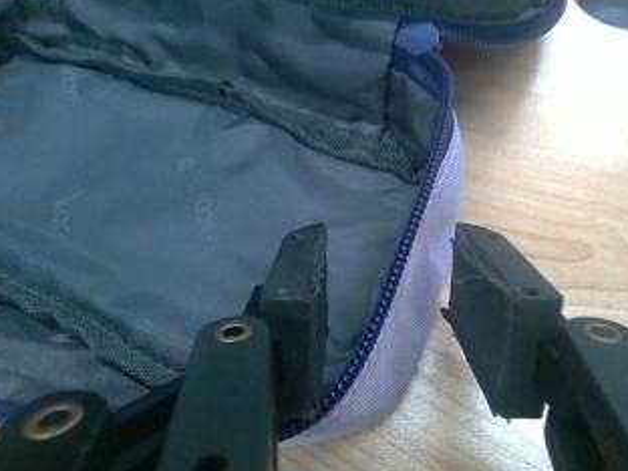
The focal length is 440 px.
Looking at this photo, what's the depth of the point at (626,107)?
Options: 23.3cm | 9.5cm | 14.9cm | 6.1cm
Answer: 14.9cm
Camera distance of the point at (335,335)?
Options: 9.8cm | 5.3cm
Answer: 9.8cm
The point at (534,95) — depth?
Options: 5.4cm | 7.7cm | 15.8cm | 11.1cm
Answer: 15.8cm
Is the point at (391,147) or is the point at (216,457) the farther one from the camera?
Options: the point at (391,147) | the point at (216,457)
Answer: the point at (391,147)
